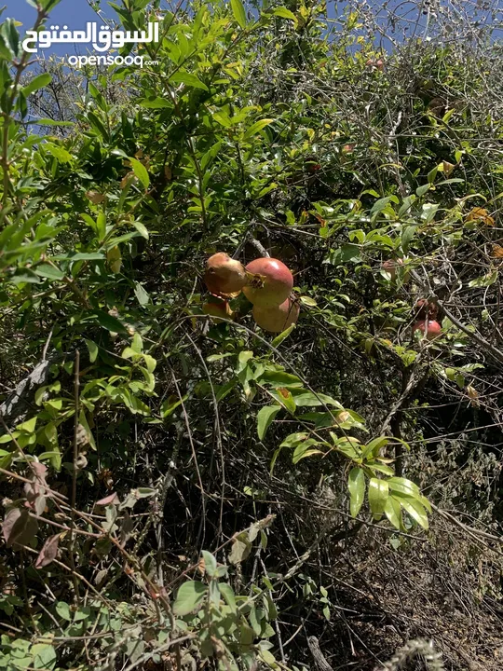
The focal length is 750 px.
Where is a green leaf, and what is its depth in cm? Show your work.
Location: (356, 490)
Opposite edges: (355, 516), (357, 467)
Apparent size = √((357 - 355)² + (516 - 467)²) = 49 px
True size ≈ 6.1 cm
Distance from the camera = focal length · true size / apparent size = 750 · 6.1 / 49 = 93.4 cm
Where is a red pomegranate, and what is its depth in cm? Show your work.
Location: (267, 282)
Opposite edges: (263, 307), (272, 258)
Apparent size = √((272 - 263)² + (307 - 258)²) = 50 px
True size ≈ 7.9 cm
Distance from the camera = focal length · true size / apparent size = 750 · 7.9 / 50 = 118.5 cm
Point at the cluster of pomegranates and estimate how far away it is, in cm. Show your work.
Location: (254, 287)
Opposite edges: (205, 271), (299, 308)
Apparent size = √((299 - 205)² + (308 - 271)²) = 101 px
True size ≈ 16.2 cm
Distance from the camera = focal length · true size / apparent size = 750 · 16.2 / 101 = 120.3 cm
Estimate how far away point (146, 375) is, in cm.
103.3
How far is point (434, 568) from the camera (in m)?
1.545
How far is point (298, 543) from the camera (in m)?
1.416
